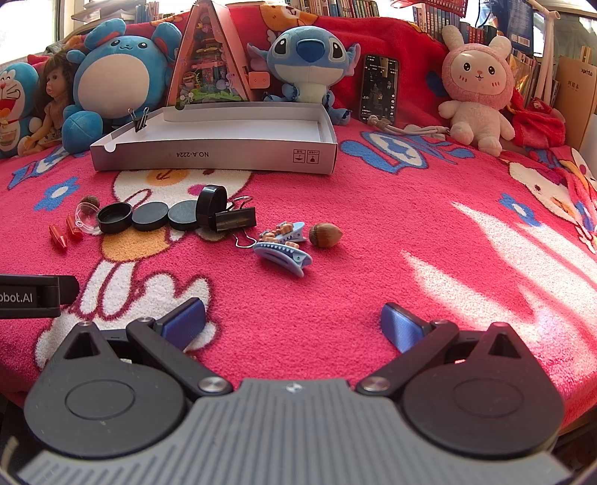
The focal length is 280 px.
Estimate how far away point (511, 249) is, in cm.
20.6
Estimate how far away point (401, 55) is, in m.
0.470
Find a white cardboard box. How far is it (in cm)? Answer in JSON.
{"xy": [268, 142], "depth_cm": 26.6}
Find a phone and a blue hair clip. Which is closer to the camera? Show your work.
Phone: pixel (380, 71), depth ~ 48.7 cm
Blue hair clip: pixel (291, 258), depth ~ 17.4 cm
Depths: 17.4 < 48.7
Answer: blue hair clip
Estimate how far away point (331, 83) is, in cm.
45.0
